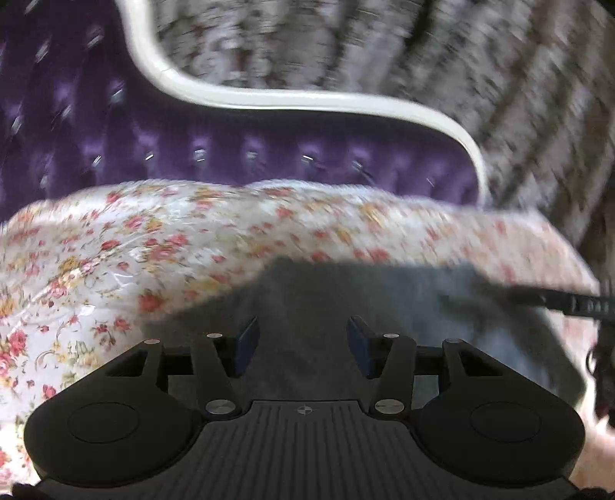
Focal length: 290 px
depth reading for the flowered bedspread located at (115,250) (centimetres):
26.0
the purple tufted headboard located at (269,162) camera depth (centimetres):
46.9
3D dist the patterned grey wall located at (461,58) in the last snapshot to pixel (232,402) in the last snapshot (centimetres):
68.2
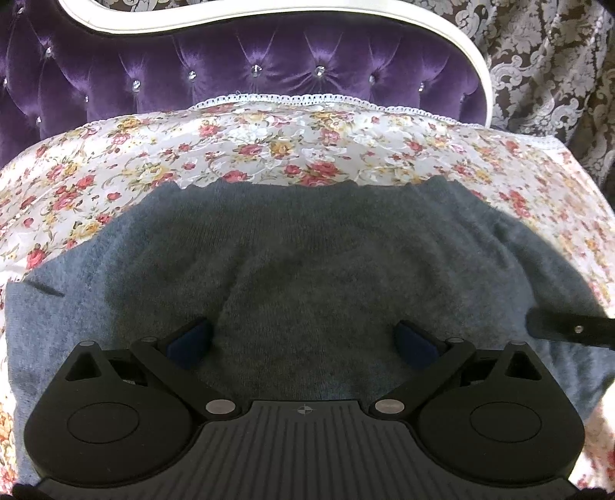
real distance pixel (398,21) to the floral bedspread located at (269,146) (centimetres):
32.8
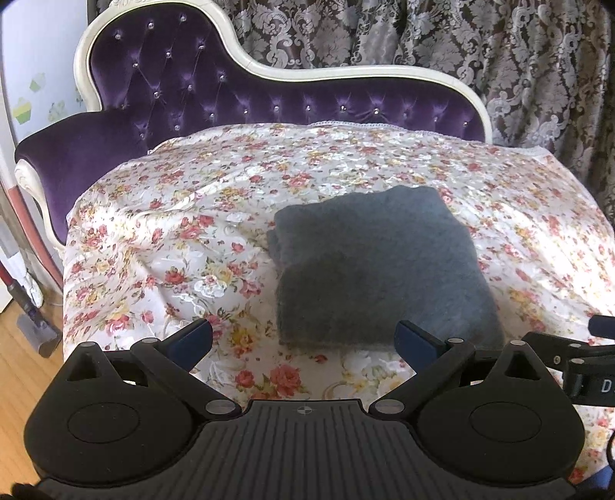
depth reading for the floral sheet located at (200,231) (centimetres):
33.4
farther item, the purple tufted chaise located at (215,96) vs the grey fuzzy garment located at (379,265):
purple tufted chaise
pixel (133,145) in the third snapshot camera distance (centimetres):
63.0
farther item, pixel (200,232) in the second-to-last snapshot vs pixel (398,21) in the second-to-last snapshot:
pixel (398,21) in the second-to-last snapshot
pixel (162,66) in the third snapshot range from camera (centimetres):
59.2
